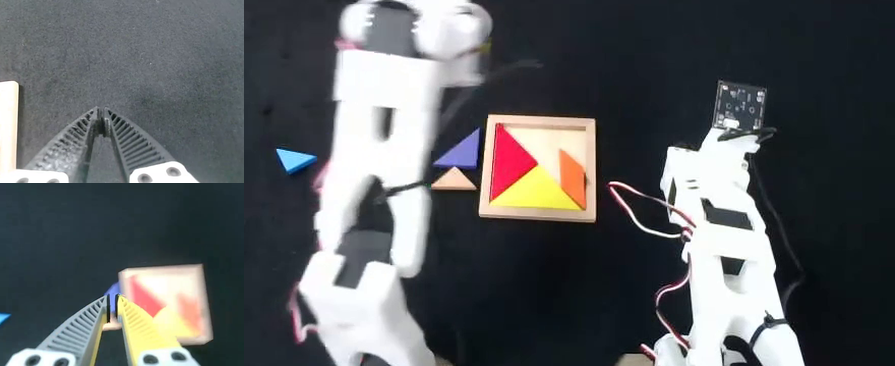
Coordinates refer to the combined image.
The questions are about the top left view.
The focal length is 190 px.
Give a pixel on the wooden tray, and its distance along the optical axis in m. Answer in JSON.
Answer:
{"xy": [4, 116], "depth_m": 0.181}

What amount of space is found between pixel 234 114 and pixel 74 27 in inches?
7.47

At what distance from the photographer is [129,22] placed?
21.4 centimetres

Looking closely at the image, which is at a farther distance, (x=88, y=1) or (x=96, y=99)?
(x=88, y=1)

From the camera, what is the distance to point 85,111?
0.182 metres

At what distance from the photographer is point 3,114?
18.2cm

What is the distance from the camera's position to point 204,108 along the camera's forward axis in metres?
0.180

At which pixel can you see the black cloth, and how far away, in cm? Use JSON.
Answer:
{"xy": [152, 54], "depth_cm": 19.9}

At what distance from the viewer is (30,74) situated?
19.6cm

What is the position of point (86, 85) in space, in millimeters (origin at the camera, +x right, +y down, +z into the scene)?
(-37, -6, 190)

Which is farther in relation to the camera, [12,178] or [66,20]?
[66,20]

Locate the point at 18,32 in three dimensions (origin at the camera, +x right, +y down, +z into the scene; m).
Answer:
(-0.121, -0.069, 0.214)

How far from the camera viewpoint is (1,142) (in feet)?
0.565

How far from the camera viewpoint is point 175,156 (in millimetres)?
167

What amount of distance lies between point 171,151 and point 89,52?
130 mm

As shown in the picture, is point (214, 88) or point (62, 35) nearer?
point (214, 88)

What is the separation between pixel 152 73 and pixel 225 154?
0.098 m

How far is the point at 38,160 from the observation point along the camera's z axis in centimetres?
8.6

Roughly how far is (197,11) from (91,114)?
0.578 ft
